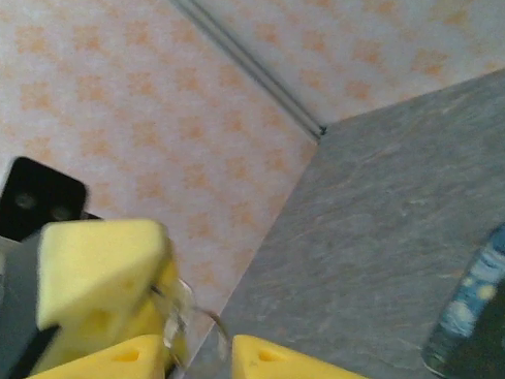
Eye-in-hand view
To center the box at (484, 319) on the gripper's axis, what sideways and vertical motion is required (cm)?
Right 19.4 centimetres, down 11.9 centimetres.
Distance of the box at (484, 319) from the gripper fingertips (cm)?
~26.8 centimetres.
